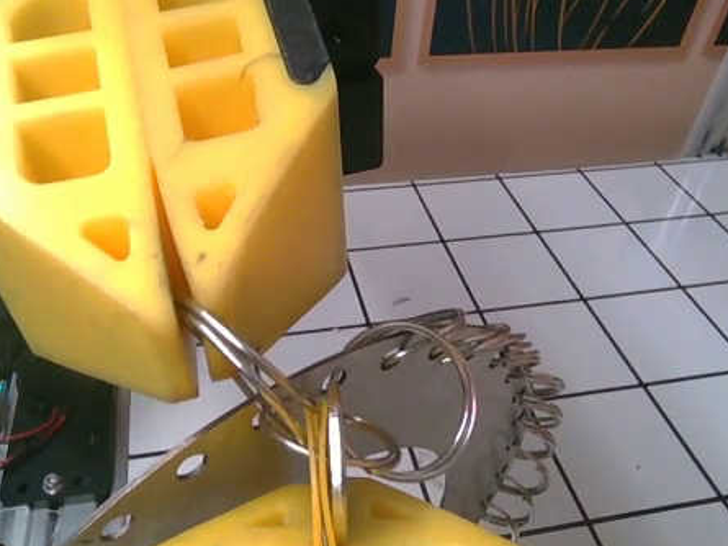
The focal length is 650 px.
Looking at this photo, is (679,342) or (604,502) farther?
(679,342)

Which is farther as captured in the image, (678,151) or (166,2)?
(678,151)

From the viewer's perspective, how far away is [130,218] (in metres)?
0.07

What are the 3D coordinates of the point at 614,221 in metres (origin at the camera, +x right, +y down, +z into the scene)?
(0.260, -0.054, 0.695)

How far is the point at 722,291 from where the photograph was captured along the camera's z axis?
62.3 centimetres

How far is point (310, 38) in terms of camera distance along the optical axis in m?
0.09

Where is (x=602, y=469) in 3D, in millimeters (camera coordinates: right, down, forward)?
(168, 139, 466)

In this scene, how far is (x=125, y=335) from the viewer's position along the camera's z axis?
7.2 centimetres

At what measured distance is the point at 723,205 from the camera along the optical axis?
73.4cm

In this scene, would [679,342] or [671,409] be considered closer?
[671,409]

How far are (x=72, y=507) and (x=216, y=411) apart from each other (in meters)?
0.12

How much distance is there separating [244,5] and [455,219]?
600 millimetres

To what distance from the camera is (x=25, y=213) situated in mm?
70

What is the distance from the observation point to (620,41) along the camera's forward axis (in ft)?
2.50

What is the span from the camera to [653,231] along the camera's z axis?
688mm

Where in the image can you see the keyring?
(421, 394)

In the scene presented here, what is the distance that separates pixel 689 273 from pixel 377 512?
640mm

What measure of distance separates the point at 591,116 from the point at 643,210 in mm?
162
